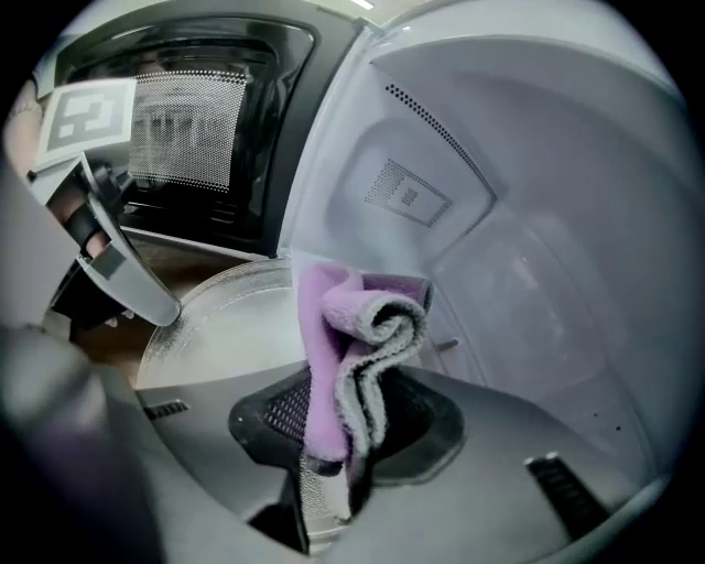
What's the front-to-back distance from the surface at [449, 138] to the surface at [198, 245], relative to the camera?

about 0.05 metres

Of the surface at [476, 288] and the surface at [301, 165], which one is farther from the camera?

the surface at [476, 288]

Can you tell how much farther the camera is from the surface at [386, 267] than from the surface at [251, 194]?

about 0.12 metres

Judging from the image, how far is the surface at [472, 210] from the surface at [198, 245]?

about 0.38 metres

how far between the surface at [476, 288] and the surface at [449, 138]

about 0.23 metres

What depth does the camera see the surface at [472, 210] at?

about 0.21 metres

